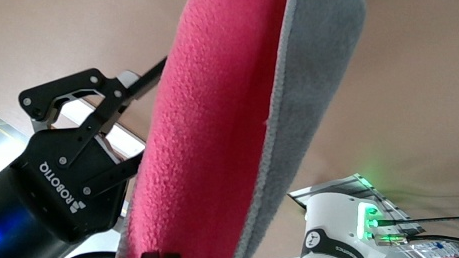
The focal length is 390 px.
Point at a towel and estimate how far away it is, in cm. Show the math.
Position in the image: (227, 93)
Edges: (163, 74), (317, 127)
Apparent span = √((317 - 163)² + (127 - 74)²) = 163 px
Real span ≈ 7.9 cm
Depth = focal length · real span / apparent span = 390 · 7.9 / 163 = 18.9 cm
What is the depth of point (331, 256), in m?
0.751
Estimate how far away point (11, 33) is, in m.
0.855
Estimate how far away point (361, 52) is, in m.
0.569
